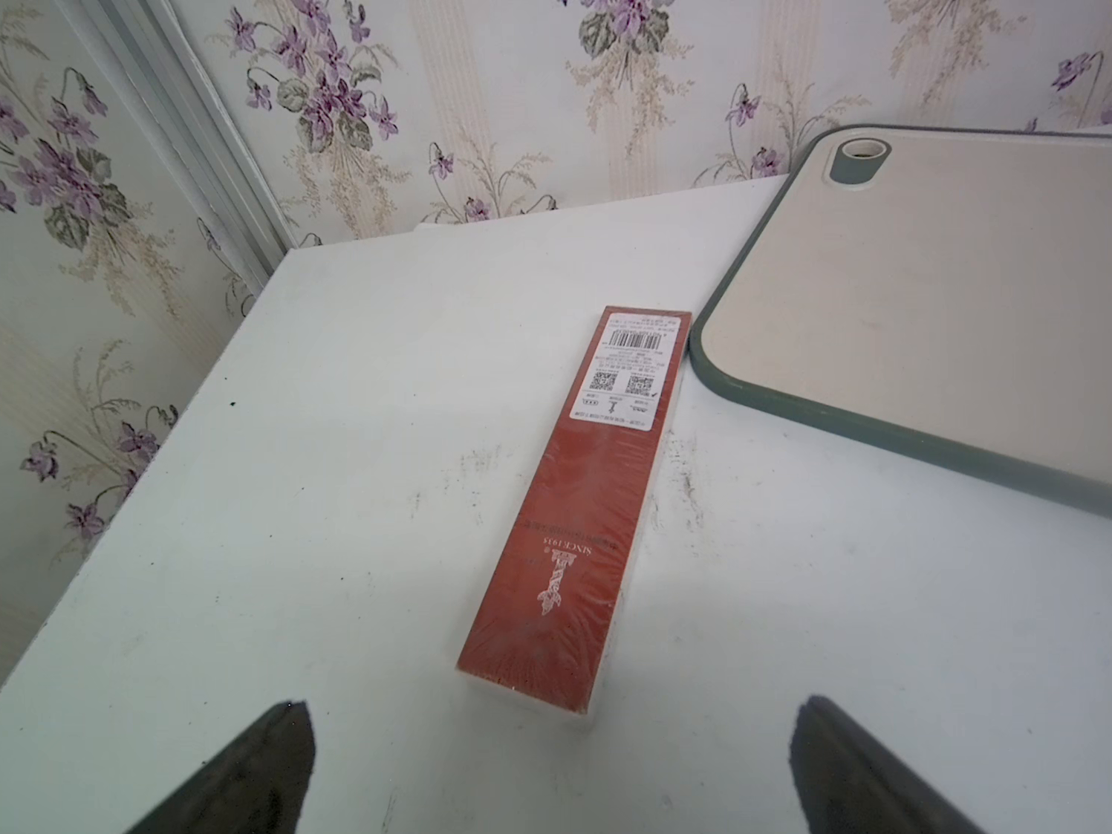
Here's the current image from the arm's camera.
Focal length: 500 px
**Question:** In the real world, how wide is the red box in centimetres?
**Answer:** 4.9 centimetres.

